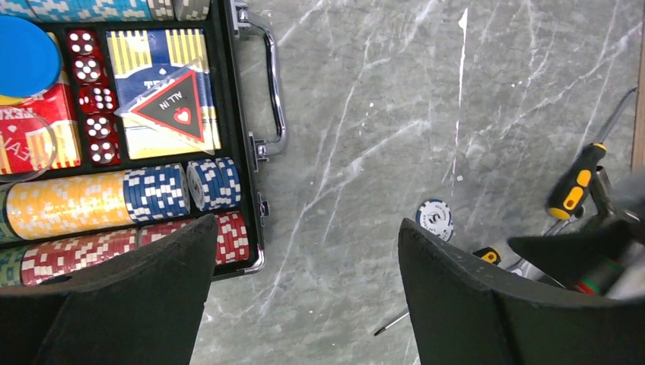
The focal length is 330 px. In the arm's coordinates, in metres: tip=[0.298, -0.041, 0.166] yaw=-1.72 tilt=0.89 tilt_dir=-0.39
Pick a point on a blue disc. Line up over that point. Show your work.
Blue disc: at (27, 46)
Going straight down, the gripper lands at: (266, 197)
Offset right in the image: about -0.158 m
Offset up in the image: about 0.101 m
Image right, in the arm's axes = (cos(yaw), sin(yaw)) = (cos(-1.72), sin(-1.72)) = (-0.149, -0.989)
Image up, in the arm's axes = (-sin(yaw), cos(yaw)) = (0.989, -0.149)
Move = offset right * image right + offset up * image up = -0.158 * (-0.149, -0.989) + 0.101 * (0.989, -0.149) = (0.123, 0.141) m
New position = tip + move = (0.298, -0.041) + (0.123, 0.141) = (0.421, 0.100) m
Length of the move = sqrt(0.123^2 + 0.141^2) = 0.187 m
Lined up before moving (within 0.02 m)? 0.187 >= 0.02, so no
